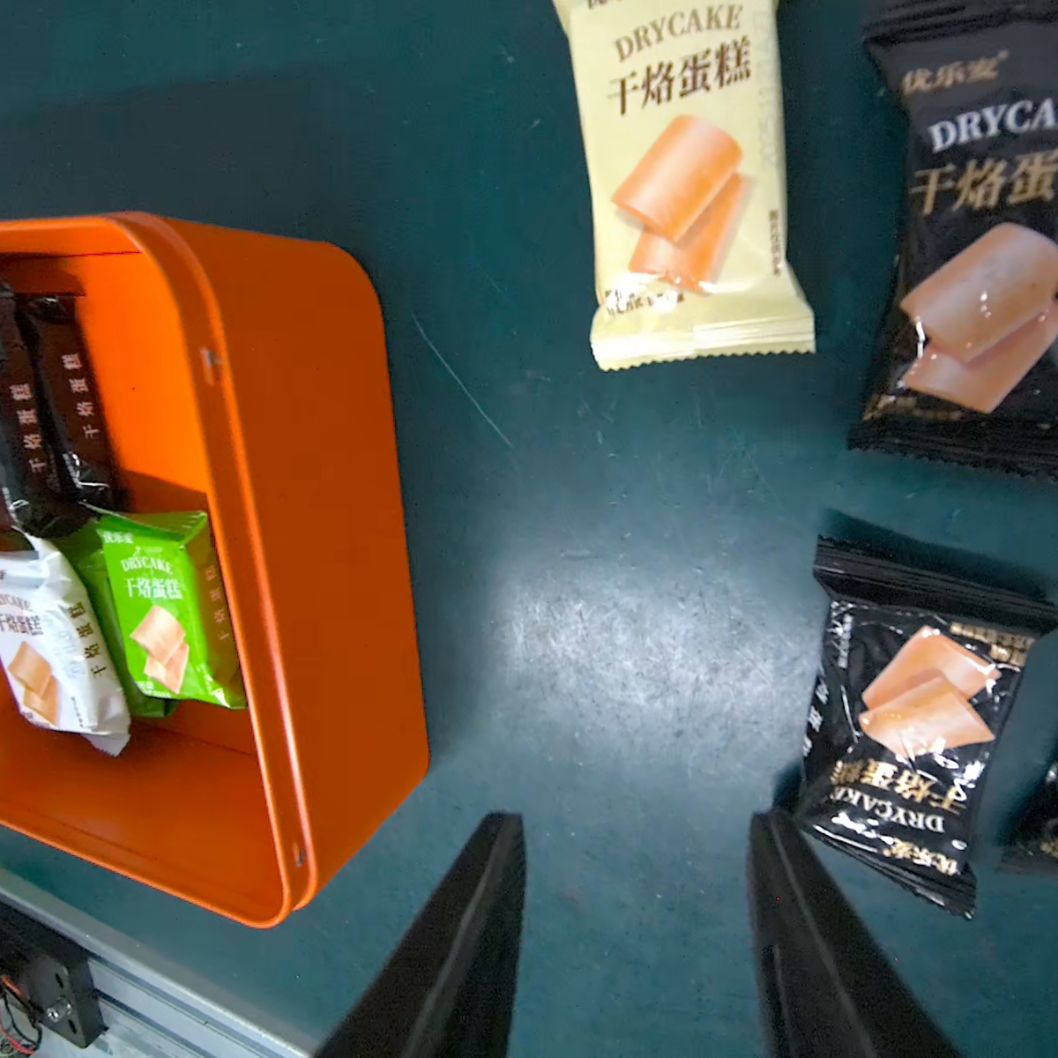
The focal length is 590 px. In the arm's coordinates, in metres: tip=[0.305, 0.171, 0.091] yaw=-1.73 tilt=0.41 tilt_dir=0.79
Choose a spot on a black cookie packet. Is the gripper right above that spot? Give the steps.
Black cookie packet: pixel (1017, 82)
Where the gripper would land: (729, 644)
Error right in the picture ≈ 0.049 m
Error up in the picture ≈ 0.117 m
Picture right, in the arm's axes = (cos(yaw), sin(yaw)) = (cos(-1.73), sin(-1.73)) = (-0.159, -0.987)
Picture up, in the arm's axes = (-sin(yaw), cos(yaw)) = (0.987, -0.159)
Move = error right × picture right + error up × picture up = 0.049 × (-0.159, -0.987) + 0.117 × (0.987, -0.159) = (0.108, -0.067) m
New position = tip + move = (0.305, 0.171) + (0.108, -0.067) = (0.413, 0.104) m
Length of the move = √(0.108² + (-0.067)²) = 0.127 m
Lined up (within 0.02 m)? 0.127 ≥ 0.02, so no
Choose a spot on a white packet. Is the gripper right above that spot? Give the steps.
White packet: pixel (41, 622)
Where the gripper would land: (729, 644)
Error right in the picture ≈ -0.246 m
Error up in the picture ≈ -0.015 m, ignoring height (the point only appears above the landing spot because of the viewpoint)
Picture right, in the arm's axes = (cos(yaw), sin(yaw)) = (cos(-1.73), sin(-1.73)) = (-0.159, -0.987)
Picture up, in the arm's axes = (-sin(yaw), cos(yaw)) = (0.987, -0.159)
Move = error right × picture right + error up × picture up = -0.246 × (-0.159, -0.987) + (-0.015) × (0.987, -0.159) = (0.024, 0.245) m
New position = tip + move = (0.305, 0.171) + (0.024, 0.245) = (0.329, 0.416) m
Length of the move = √(0.024² + 0.245²) = 0.246 m
Lined up (within 0.02 m)? 0.246 ≥ 0.02, so no
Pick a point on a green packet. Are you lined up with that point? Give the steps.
Green packet: pixel (159, 548)
Where the gripper would land: (729, 644)
Error right in the picture ≈ -0.203 m
Error up in the picture ≈ 0.011 m
Picture right, in the arm's axes = (cos(yaw), sin(yaw)) = (cos(-1.73), sin(-1.73)) = (-0.159, -0.987)
Picture up, in the arm's axes = (-sin(yaw), cos(yaw)) = (0.987, -0.159)
Move = error right × picture right + error up × picture up = -0.203 × (-0.159, -0.987) + 0.011 × (0.987, -0.159) = (0.043, 0.199) m
New position = tip + move = (0.305, 0.171) + (0.043, 0.199) = (0.348, 0.370) m
Length of the move = √(0.043² + 0.199²) = 0.204 m
Lined up (within 0.02 m)? 0.204 ≥ 0.02, so no
